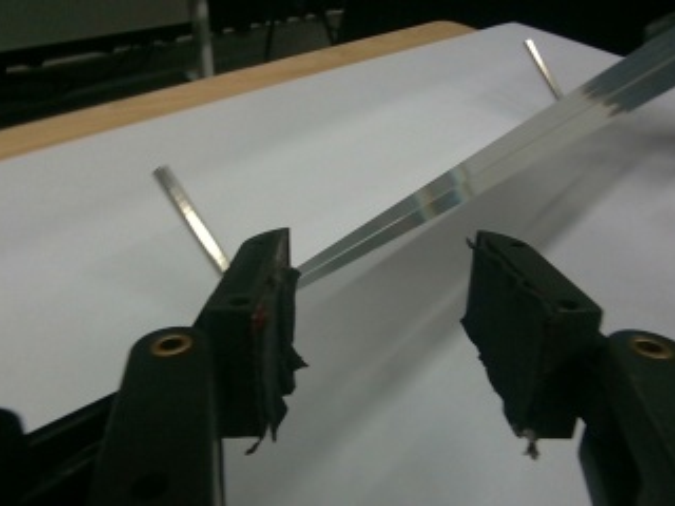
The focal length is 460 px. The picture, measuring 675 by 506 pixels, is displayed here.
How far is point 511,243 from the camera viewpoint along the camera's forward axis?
9.3 cm

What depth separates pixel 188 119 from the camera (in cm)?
32.8

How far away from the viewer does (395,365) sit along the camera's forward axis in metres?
0.186

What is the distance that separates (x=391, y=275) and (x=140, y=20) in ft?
5.725

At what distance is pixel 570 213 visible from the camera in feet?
0.912

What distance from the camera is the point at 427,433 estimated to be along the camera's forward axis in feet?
0.542

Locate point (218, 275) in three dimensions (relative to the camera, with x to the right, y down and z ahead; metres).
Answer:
(-0.056, 0.010, 0.217)

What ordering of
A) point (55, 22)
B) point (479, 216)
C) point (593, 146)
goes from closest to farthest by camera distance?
1. point (479, 216)
2. point (593, 146)
3. point (55, 22)

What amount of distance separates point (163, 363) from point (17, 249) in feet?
0.653

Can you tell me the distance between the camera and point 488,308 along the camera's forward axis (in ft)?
0.296

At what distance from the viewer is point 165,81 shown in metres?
1.855

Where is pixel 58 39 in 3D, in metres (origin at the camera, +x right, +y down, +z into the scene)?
(-0.894, -0.685, 1.457)

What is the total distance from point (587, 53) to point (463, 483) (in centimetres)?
54.8

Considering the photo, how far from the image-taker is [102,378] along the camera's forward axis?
17.2 centimetres

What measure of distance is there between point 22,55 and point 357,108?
1.912 m

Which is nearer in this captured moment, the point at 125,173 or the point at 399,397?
the point at 399,397

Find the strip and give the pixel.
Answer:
[481, 159]

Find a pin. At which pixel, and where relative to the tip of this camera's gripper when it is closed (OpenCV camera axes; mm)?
(193, 216), offset (-88, -22, 136)

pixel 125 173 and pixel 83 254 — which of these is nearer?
pixel 83 254
